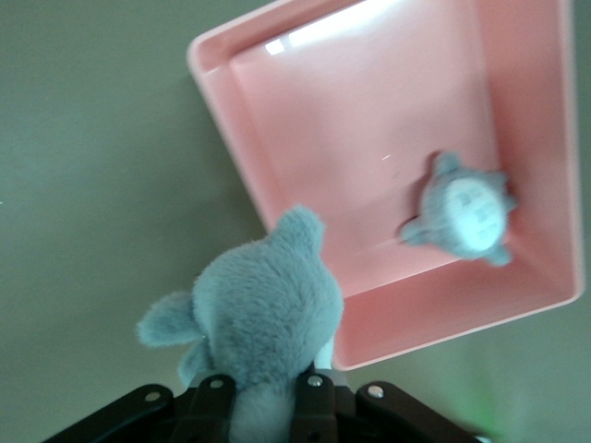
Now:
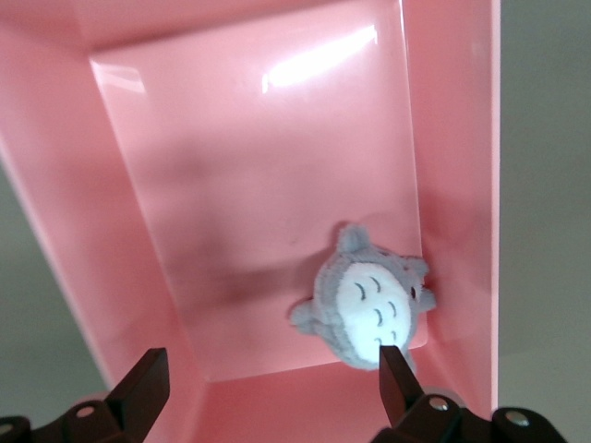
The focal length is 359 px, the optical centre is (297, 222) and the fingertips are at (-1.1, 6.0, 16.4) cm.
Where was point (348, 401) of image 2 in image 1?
[454, 291]
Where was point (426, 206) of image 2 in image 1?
[502, 126]
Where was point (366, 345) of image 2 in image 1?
[472, 238]
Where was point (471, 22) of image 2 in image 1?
out of view
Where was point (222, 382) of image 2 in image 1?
[351, 297]
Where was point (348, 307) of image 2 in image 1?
[455, 212]
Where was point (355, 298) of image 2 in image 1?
[459, 205]
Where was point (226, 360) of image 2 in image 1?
[351, 280]
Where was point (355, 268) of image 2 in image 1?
[454, 183]
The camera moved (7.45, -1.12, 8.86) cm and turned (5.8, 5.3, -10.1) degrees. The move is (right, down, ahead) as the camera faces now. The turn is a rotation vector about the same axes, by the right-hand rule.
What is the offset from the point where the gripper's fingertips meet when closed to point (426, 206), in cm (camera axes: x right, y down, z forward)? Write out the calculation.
Match in image 1: (502, 126)
Lens distortion: small
Corrected for the turn = (502, 126) rotated by (-5.8, -5.3, 10.1) degrees = (467, 199)
Shift in x = 467 - 426 = 41 px
Pixels from centre = 467 - 297 = 170 px
Depth = (focal length * move right - pixels from centre * move ahead) / shift = (359 * 7.45 - 170 * 8.86) / 41 = (2674.55 - 1506.2) / 41 = 1168.35 / 41 = 28.5 cm
Right of the camera = (x - centre x) * depth / focal length = (426 - 297) * 28.5 / 359 = 10.2 cm
Down from the camera = (y - centre y) * depth / focal length = (206 - 222) * 28.5 / 359 = -1.3 cm
From the fingertips = (right, down, depth) - fingertips = (10.2, -1.3, 28.5) - (-1.1, 6.0, 16.4) = (11.3, -7.3, 12.1) cm
Between the fingers? no
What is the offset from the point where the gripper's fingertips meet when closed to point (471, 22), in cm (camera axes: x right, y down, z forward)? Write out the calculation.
Match in image 1: out of view, so can't triangulate
Depth ≈ 17.4 cm
Right of the camera ≈ 8.5 cm
Down from the camera ≈ -9.9 cm
From the fingertips = (right, down, depth) - fingertips = (8.5, -9.9, 17.4) - (-1.1, 6.0, 16.4) = (9.6, -15.9, 1.0) cm
Between the fingers? no
